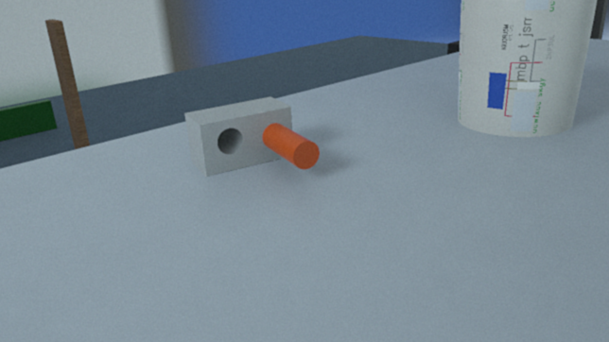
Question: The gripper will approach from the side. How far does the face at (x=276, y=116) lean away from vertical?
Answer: Approximately 0 deg.

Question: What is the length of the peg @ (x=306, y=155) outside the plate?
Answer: Approximately 52 mm.

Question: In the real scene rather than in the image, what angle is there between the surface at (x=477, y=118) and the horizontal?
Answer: Approximately 88 deg.

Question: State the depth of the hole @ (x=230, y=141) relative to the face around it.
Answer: Approximately 32 mm.

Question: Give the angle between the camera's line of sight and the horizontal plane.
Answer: Approximately 23 deg.

